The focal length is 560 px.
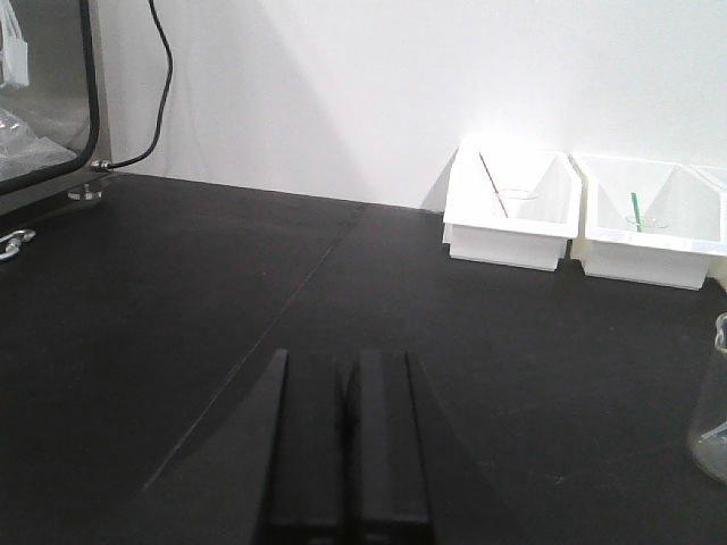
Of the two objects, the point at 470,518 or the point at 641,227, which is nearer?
the point at 470,518

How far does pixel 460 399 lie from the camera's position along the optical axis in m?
0.436

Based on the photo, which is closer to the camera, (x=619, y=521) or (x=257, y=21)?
(x=619, y=521)

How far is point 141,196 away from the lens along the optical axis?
88.1cm

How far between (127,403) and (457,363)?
265 mm

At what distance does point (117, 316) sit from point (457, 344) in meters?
0.319

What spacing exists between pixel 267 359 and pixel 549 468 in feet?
0.759

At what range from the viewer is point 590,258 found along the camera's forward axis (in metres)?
0.685

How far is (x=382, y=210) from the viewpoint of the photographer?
89.6 centimetres

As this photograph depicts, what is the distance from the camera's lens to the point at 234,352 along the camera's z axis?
481mm

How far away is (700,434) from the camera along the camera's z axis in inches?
14.94

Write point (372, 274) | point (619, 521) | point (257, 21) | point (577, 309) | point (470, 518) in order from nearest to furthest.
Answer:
1. point (470, 518)
2. point (619, 521)
3. point (577, 309)
4. point (372, 274)
5. point (257, 21)

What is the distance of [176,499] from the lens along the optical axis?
0.068 metres

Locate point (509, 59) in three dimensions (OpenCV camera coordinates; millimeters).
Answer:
(227, -273, 820)

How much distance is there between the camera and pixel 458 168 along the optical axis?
0.712m

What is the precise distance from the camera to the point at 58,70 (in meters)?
0.755

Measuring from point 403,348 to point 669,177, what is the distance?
55.3 cm

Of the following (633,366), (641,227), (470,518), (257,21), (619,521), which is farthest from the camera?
(257,21)

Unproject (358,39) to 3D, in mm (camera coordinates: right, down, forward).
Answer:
(8, -315, 849)

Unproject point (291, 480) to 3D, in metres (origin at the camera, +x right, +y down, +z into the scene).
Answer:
(-0.009, 0.033, 0.078)

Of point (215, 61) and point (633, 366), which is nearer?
point (633, 366)

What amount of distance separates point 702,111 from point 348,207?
1.730ft

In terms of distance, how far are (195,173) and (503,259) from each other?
1.806ft
